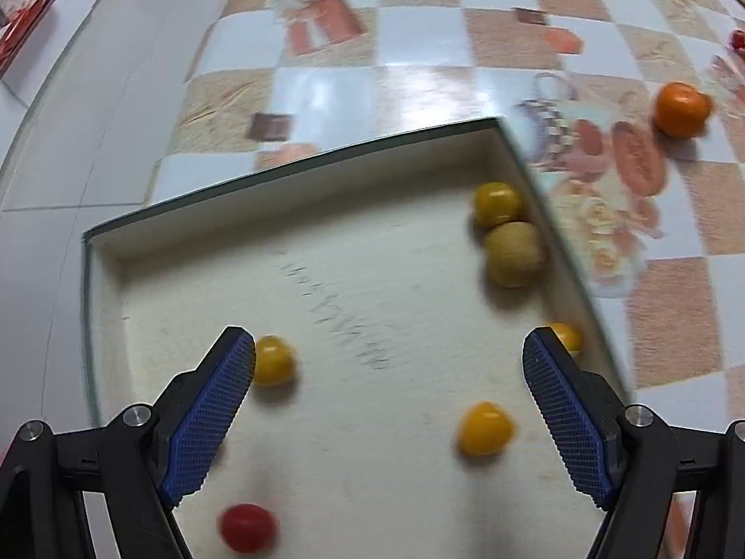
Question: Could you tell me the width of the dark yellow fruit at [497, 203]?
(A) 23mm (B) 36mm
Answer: A

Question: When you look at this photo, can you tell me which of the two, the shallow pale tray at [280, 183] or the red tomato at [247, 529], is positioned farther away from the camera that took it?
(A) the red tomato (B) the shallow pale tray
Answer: B

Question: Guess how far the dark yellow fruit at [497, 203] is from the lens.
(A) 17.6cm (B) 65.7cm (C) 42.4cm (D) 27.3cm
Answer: A

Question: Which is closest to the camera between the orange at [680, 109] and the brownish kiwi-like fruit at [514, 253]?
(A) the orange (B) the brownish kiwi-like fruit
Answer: B

